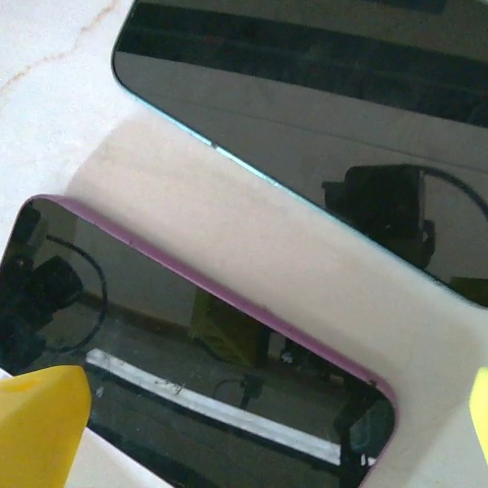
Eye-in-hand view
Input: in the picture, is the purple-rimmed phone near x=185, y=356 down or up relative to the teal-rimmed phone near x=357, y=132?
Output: down
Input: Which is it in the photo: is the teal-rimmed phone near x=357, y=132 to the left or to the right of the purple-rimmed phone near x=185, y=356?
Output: right
